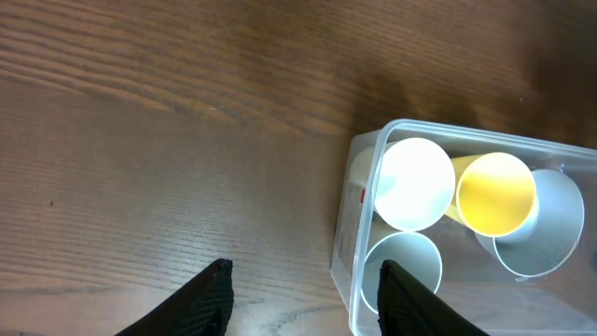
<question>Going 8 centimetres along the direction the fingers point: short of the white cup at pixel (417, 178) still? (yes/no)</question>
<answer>Yes.</answer>
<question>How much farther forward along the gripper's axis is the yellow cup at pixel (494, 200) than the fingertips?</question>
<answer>17.7 centimetres.</answer>
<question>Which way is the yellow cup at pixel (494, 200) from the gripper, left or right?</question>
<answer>Right.</answer>
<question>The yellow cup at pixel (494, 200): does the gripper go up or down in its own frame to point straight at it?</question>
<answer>Down.</answer>
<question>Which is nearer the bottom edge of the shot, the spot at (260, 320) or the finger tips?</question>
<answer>The spot at (260, 320).</answer>
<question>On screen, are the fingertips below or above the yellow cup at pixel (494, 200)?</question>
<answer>Below.</answer>
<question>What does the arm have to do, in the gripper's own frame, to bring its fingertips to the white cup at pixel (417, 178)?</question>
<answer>10.1 centimetres right, then 5.1 centimetres down, then 16.1 centimetres forward.</answer>
